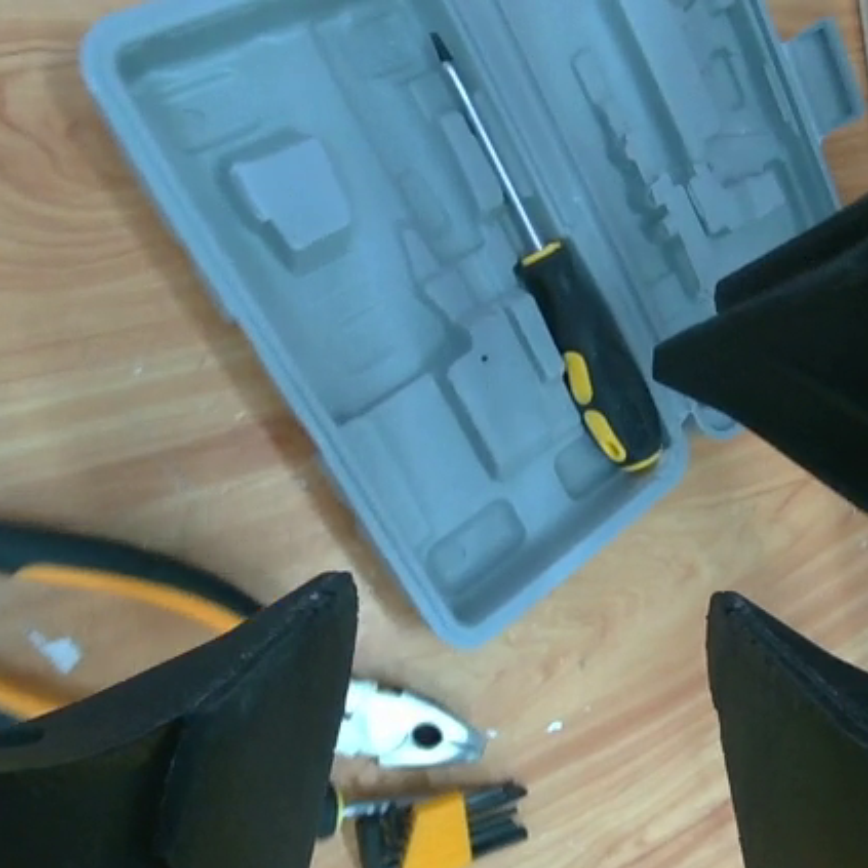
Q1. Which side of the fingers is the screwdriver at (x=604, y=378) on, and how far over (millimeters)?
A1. Right by 23 mm

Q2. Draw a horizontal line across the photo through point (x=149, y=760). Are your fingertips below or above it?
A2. Above

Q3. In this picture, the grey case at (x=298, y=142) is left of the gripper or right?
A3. Left

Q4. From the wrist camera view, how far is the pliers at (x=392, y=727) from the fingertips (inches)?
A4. 4.7 in

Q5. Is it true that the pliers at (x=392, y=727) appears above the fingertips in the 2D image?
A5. No

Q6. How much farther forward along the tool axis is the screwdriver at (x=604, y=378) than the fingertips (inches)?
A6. 5.0 in

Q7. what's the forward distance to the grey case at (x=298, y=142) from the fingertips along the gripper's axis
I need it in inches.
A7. 5.7 in

